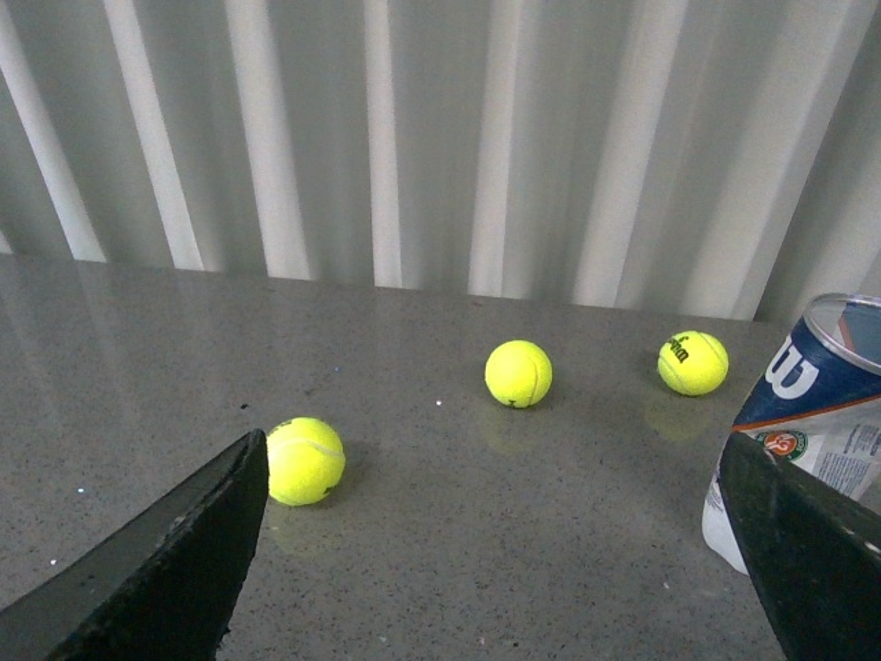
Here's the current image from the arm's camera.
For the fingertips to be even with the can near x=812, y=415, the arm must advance 18 cm.
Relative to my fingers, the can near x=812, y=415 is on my right.
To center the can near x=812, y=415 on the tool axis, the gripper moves 21 cm to the right and 13 cm down.
